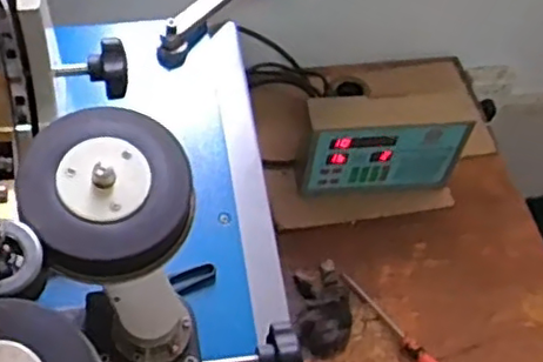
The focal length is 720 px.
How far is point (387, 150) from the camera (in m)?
1.009
